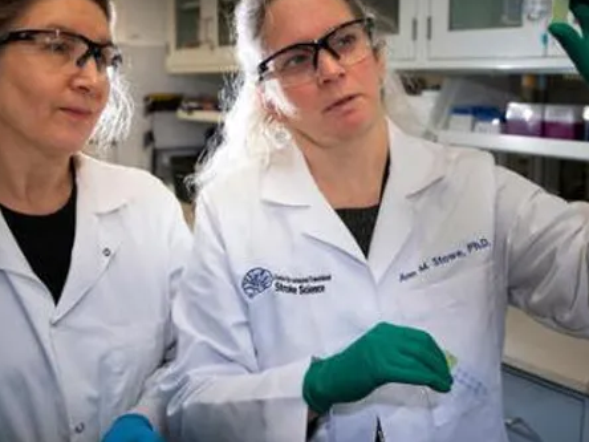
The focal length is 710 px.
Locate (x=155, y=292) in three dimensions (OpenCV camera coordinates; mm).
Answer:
(-232, 120, 1189)

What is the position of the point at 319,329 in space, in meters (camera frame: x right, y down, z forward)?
(0.04, 0.16, 1.08)

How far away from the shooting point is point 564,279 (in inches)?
40.5

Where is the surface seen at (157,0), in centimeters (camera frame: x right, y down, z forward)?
(-70, -112, 361)

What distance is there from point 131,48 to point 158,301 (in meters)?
2.69

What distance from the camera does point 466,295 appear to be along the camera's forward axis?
110 cm

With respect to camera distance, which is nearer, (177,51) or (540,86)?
(540,86)

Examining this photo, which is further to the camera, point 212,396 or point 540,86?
point 540,86

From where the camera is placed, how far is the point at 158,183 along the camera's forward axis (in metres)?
1.33

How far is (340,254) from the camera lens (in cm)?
110

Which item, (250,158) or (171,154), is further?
(171,154)

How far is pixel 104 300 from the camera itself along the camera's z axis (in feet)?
3.73

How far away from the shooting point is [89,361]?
3.63 feet

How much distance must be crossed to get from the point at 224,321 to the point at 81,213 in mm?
316

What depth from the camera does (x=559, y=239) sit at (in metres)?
1.03

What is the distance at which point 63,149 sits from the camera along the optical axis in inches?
43.2

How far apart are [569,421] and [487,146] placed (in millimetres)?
793

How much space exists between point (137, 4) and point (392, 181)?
2.79m

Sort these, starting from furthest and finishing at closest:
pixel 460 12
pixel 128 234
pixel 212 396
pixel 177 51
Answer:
pixel 177 51
pixel 460 12
pixel 128 234
pixel 212 396

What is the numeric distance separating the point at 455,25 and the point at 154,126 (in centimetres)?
202

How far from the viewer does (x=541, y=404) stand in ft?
5.41

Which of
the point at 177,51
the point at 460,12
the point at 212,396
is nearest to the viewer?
the point at 212,396

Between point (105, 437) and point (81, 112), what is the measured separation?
49cm
